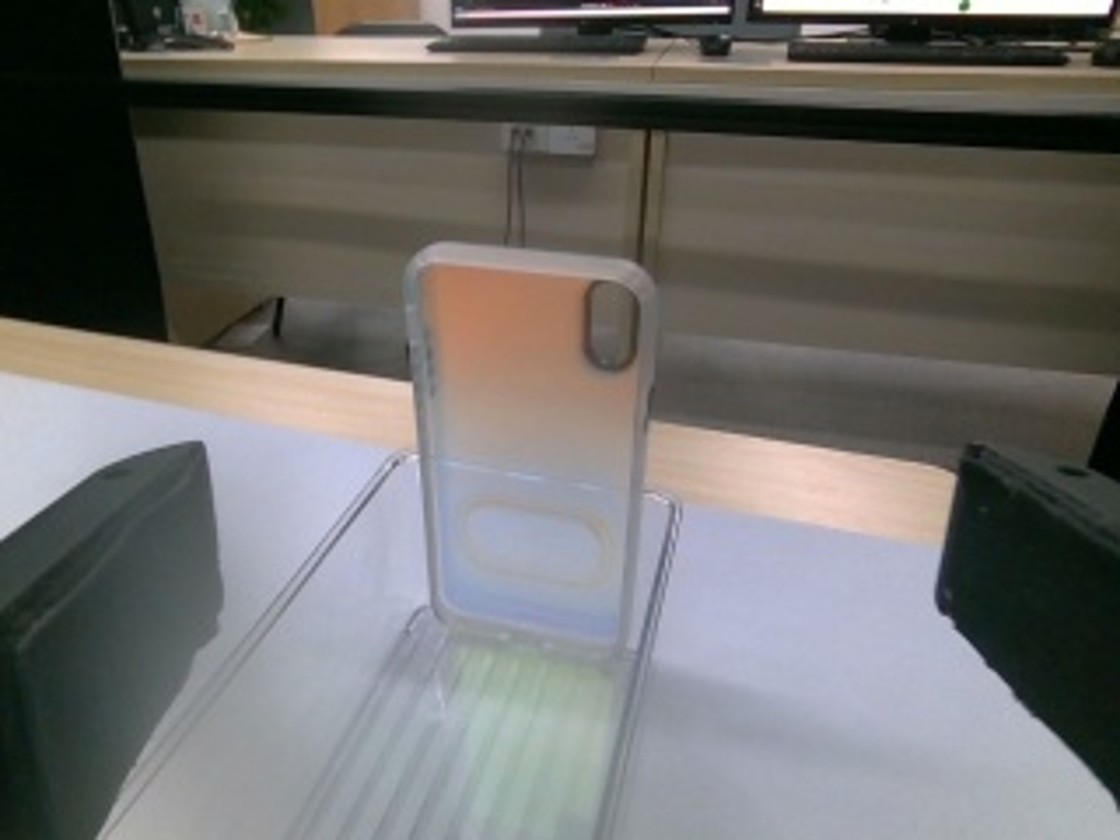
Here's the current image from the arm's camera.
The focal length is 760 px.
- Tell me if the phone case would slide into a 20 cm opening without touching the sides. (Y/N)
= Y
- For the wall socket and the phone case, which is farther from the camera?
= wall socket
